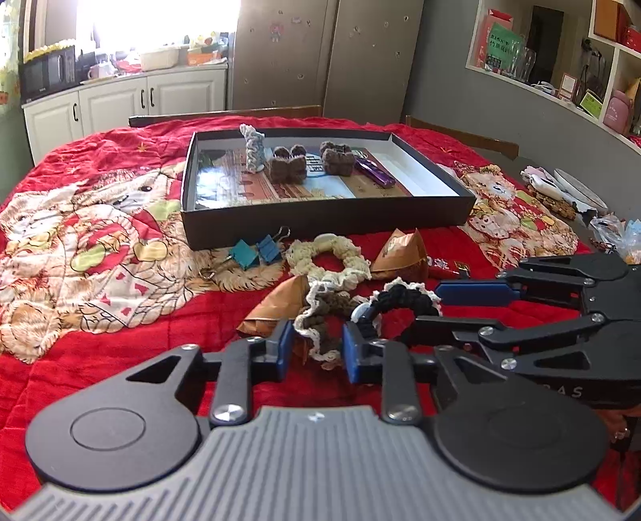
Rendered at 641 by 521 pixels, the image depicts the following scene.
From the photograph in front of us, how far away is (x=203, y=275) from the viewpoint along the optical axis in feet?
0.737

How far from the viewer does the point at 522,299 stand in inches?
6.21

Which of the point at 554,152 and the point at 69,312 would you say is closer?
the point at 69,312

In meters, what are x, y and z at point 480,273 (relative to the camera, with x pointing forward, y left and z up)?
(0.271, -0.166, -0.020)

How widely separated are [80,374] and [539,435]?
0.229 m

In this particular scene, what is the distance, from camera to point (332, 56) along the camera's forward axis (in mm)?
1175

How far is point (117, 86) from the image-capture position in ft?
3.855

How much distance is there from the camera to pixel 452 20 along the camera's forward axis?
1018 mm

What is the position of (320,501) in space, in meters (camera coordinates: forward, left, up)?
(0.034, 0.000, -0.038)

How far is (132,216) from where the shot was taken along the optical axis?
27.2 centimetres

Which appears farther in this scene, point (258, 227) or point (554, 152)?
point (554, 152)

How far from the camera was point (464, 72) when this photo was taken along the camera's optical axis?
1.075m

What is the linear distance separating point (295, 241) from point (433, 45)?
1545mm

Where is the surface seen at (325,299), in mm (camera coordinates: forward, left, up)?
(160, -4, -24)

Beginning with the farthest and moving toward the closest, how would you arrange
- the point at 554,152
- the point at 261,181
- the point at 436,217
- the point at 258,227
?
the point at 554,152
the point at 261,181
the point at 436,217
the point at 258,227

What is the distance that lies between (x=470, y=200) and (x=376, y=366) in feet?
0.953

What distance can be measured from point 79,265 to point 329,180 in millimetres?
297

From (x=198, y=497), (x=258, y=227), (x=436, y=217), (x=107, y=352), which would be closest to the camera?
(x=198, y=497)

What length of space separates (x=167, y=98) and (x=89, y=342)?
5.421 feet

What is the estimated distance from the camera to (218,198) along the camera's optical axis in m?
0.301

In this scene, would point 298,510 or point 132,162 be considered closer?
point 298,510

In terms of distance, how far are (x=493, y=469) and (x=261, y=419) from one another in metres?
0.047

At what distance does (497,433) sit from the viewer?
45 millimetres
